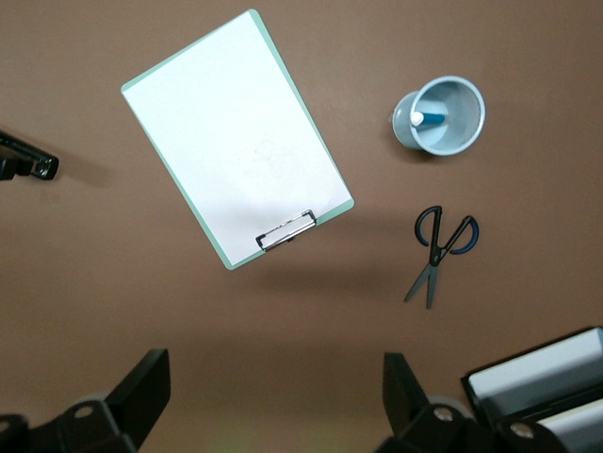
> Give the 3D distance separating the surface at (371, 193) and the surface at (340, 172).
5.7 cm
> If I'm looking through this camera, how far away is the surface at (485, 66)?
50.7 cm
> Checking: how far is the surface at (371, 193) from my camera right now?
54.4 cm
> Give the depth of the surface at (545, 356) relative to the camera.
57.2 cm
> From the camera, how far is the surface at (340, 172)?
53.8 cm
> How far off is the surface at (252, 305) from whoever took this picture?
58.0 cm
> how far away is the surface at (252, 305) from the surface at (350, 100)
34.3 cm
